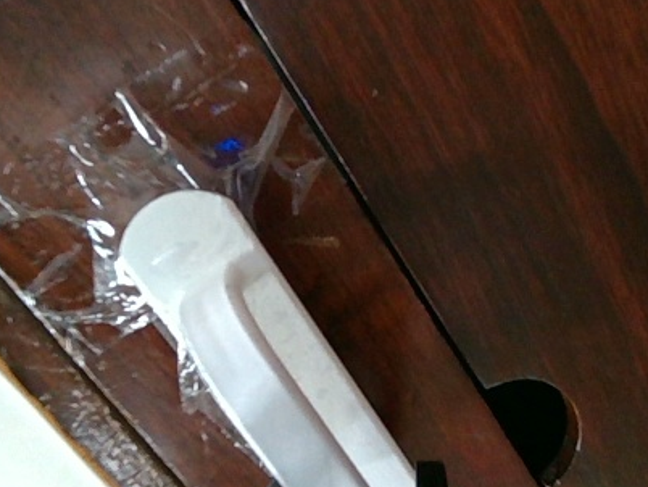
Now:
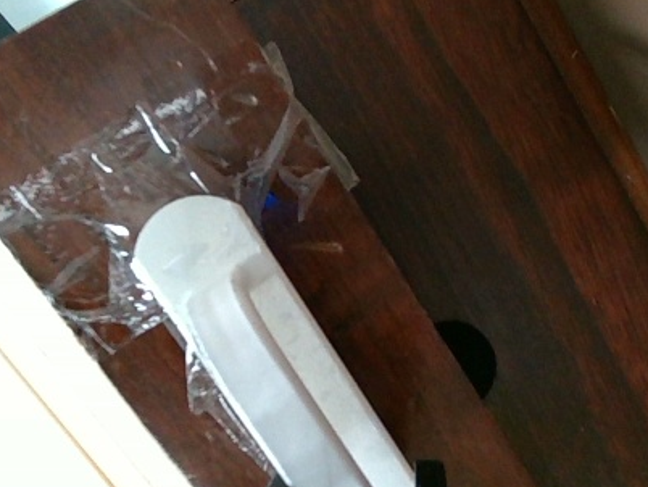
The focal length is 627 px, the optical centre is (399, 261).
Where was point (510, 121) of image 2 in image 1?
[622, 91]
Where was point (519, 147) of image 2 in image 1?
[632, 130]
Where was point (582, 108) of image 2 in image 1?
out of view
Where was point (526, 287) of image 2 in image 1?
[626, 330]
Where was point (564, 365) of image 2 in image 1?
out of view
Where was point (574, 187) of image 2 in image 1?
out of view
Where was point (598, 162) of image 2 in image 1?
out of view
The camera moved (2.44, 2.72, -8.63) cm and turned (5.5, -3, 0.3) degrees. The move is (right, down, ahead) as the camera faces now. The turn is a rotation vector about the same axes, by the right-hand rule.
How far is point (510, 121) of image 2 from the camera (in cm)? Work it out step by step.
Match in image 1: (622, 91)
Lens distortion: small
With the camera's turn undone = (622, 91) rotated by (-5.5, 3, -0.3) degrees = (654, 150)
Parallax in x = 654 − 510 = 144 px
Pixels from centre = 654 − 399 = 255 px
Depth = (focal length × move right − pixels from centre × move ahead) ÷ parallax = (627 × 2.44 − 255 × (-8.63)) ÷ 144 = (1529.88 − (-2200.65)) ÷ 144 = 3730.53 ÷ 144 = 25.9 cm
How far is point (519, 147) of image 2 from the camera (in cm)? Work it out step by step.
Match in image 1: (632, 130)
Lens distortion: small
With the camera's turn undone = (632, 130) rotated by (-5.5, 3, -0.3) degrees = (666, 188)
Parallax in x = 666 − 519 = 147 px
Pixels from centre = 666 − 399 = 267 px
Depth = (focal length × move right − pixels from centre × move ahead) ÷ parallax = (627 × 2.44 − 267 × (-8.63)) ÷ 147 = (1529.88 − (-2304.21)) ÷ 147 = 3834.09 ÷ 147 = 26.1 cm
